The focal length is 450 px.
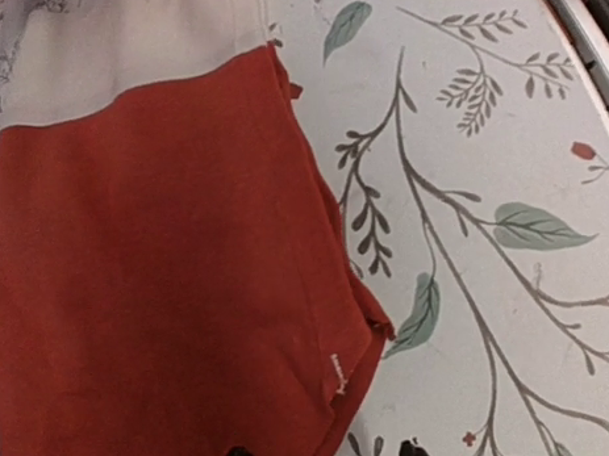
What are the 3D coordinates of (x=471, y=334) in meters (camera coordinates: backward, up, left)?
(-0.125, -0.032, -0.050)

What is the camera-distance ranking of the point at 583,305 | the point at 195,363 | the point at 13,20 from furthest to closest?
the point at 13,20, the point at 195,363, the point at 583,305

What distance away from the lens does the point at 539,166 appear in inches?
5.07

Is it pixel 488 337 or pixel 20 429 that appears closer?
pixel 488 337

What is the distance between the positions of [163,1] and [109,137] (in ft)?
0.24

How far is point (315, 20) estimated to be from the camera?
0.16 meters

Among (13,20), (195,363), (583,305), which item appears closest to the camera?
(583,305)

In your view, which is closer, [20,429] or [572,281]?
[572,281]

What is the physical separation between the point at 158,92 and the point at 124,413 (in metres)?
0.12

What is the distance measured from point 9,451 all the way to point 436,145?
213 millimetres

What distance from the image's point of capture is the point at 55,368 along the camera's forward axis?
152mm

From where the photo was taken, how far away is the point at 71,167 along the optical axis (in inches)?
6.63

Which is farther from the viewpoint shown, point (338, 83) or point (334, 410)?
point (338, 83)

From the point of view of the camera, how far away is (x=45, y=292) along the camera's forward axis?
0.520ft

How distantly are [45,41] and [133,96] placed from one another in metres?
0.10

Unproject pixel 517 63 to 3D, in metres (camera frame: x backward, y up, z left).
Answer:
(-0.137, 0.058, -0.074)

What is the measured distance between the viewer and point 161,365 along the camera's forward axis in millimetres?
142

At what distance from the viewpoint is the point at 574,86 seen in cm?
13.0

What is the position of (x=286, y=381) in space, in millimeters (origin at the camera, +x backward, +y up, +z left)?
(-132, -47, 6)

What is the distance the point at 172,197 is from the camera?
0.15m

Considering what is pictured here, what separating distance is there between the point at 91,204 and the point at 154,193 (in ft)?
0.10

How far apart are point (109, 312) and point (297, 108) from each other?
9.9 centimetres

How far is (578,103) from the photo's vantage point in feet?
0.42
